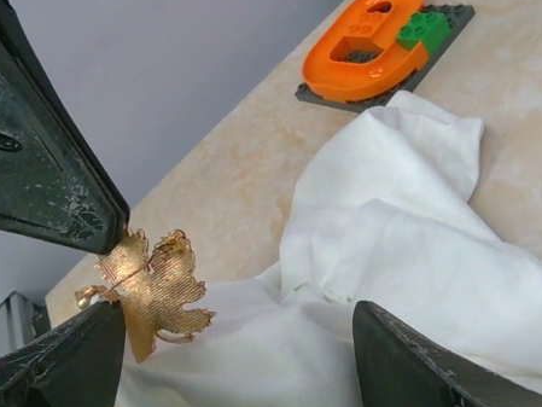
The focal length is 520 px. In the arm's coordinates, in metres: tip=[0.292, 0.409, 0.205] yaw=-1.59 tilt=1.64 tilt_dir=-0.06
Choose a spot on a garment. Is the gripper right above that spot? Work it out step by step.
Garment: at (243, 405)
Going straight down, the gripper lands at: (235, 312)
Offset right in the picture ≈ -0.006 m
Offset up in the picture ≈ -0.021 m
Picture right, in the arm's axes = (cos(yaw), sin(yaw)) = (cos(-1.59), sin(-1.59)) = (-0.019, -1.000)
Picture up, in the arm's axes = (-sin(yaw), cos(yaw)) = (1.000, -0.019)
Move = offset right × picture right + offset up × picture up = -0.006 × (-0.019, -1.000) + (-0.021) × (1.000, -0.019) = (-0.021, 0.006) m
New position = tip + move = (0.292, 0.409) + (-0.021, 0.006) = (0.271, 0.415) m
Length of the move = √((-0.021)² + 0.006²) = 0.022 m
Lined up (within 0.02 m)? 0.022 ≥ 0.02, so no
